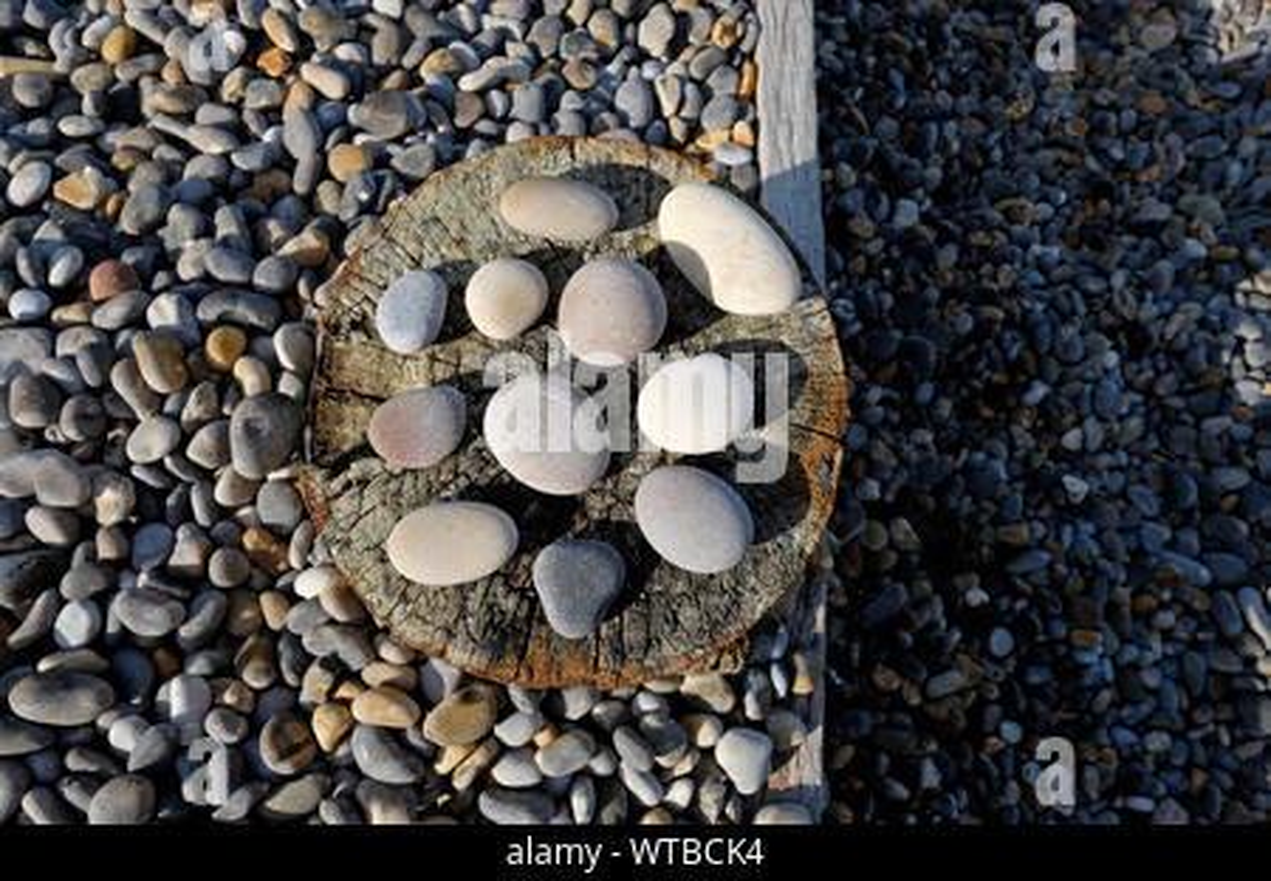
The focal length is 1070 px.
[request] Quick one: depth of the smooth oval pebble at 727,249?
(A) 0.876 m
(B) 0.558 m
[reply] (B) 0.558 m
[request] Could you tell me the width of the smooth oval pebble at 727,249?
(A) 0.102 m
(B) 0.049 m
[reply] (B) 0.049 m
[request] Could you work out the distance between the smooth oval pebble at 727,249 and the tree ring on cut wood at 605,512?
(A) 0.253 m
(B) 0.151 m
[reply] (B) 0.151 m
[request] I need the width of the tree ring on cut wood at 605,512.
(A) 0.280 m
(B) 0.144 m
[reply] (A) 0.280 m
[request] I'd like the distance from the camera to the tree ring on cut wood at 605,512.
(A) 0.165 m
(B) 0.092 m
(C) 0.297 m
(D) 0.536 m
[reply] (D) 0.536 m
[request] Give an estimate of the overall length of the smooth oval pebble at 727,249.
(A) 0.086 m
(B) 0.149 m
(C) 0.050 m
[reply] (A) 0.086 m
